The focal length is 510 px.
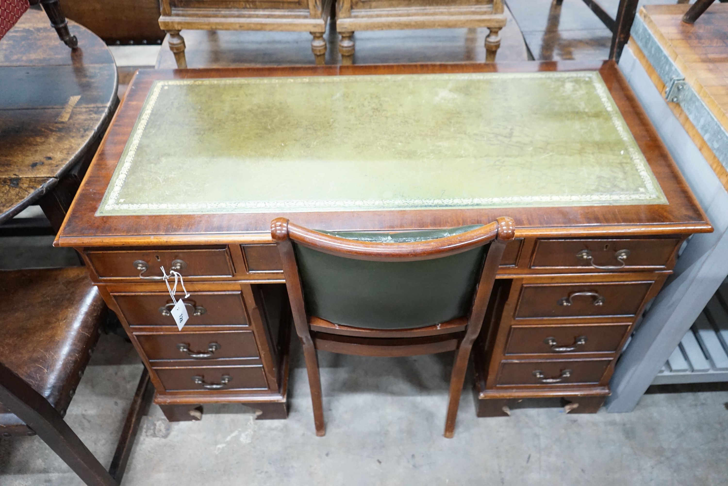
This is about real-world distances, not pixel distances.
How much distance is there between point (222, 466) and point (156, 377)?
1.21 ft

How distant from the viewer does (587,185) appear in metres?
1.22

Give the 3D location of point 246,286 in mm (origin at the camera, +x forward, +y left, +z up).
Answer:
(1288, 298, -111)

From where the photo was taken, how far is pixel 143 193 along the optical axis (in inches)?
48.0

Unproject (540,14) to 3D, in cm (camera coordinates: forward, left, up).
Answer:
(235, -82, 105)

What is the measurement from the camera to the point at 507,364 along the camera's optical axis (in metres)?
1.55

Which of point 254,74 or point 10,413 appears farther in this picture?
point 254,74

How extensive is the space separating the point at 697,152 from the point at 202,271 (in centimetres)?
124

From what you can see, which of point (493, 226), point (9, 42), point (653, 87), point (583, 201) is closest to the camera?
point (493, 226)

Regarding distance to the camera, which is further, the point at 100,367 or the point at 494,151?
the point at 100,367

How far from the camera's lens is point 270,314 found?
165 cm

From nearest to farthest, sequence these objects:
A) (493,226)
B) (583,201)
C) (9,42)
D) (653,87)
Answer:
1. (493,226)
2. (583,201)
3. (653,87)
4. (9,42)

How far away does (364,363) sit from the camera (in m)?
1.93

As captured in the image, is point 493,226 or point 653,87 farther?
point 653,87

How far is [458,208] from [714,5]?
3.64 ft

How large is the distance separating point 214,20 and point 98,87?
0.43m

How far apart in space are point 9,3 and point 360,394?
157 cm

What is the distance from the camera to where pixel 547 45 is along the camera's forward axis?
2.14 meters

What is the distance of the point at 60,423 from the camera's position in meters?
1.27

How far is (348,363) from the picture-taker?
192cm

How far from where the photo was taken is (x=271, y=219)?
1159 mm

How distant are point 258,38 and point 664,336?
6.04 ft

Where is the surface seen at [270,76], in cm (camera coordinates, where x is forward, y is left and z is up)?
(158, 29, 52)
